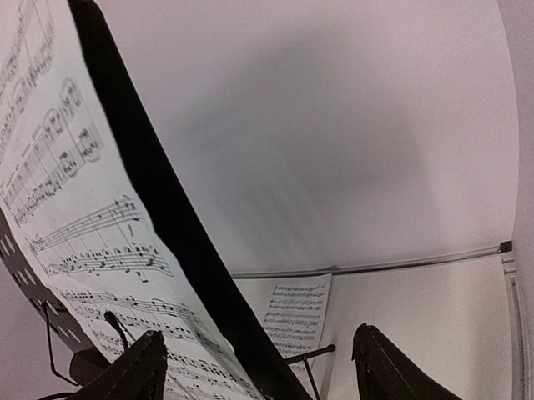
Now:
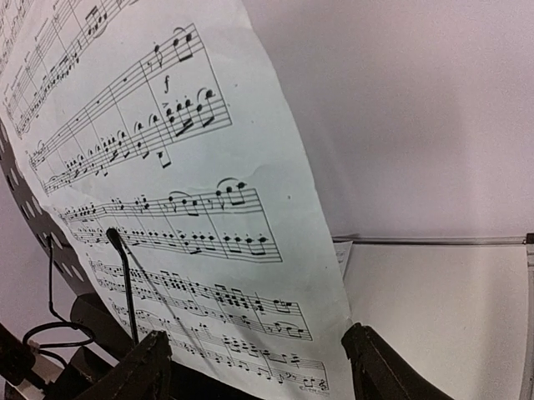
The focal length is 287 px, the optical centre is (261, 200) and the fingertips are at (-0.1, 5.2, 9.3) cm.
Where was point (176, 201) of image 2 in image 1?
[158, 304]
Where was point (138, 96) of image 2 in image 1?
[112, 230]
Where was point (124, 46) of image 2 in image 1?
[94, 192]
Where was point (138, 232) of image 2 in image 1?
[131, 317]
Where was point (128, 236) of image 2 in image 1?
[124, 318]
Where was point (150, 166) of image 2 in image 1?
[133, 278]
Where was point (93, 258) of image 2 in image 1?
[95, 329]
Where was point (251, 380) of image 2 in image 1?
out of view
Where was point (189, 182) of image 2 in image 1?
[164, 295]
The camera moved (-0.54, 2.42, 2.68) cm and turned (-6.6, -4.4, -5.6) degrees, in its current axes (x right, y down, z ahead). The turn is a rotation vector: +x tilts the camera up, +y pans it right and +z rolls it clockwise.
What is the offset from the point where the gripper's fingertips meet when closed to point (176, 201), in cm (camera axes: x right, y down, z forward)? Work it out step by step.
Same point in image 1: (158, 304)
Lens distortion: too large to triangulate
Depth by eye ≈ 9.7 cm
Right of the camera = (x - centre x) × depth / focal length = (176 - 261) × 9.7 / 287 = -2.9 cm
Down from the camera = (y - centre y) × depth / focal length = (201 - 200) × 9.7 / 287 = 0.0 cm
From the fingertips = (right, down, depth) - fingertips = (-2.9, 0.0, 9.7) - (-0.1, 5.2, 9.3) = (-2.8, -5.2, 0.4) cm
If I closed now, would that point be between the fingertips? no
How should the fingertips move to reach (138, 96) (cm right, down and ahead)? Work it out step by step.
Same point in image 1: (112, 230)
Lens distortion: too large to triangulate
Depth by eye ≈ 8.2 cm
Right of the camera ≈ -3.9 cm
Down from the camera ≈ -3.3 cm
From the fingertips = (right, down, depth) - fingertips = (-3.9, -3.3, 8.2) - (-0.1, 5.2, 9.3) = (-3.8, -8.5, -1.1) cm
If I closed now, would that point be between the fingertips? no
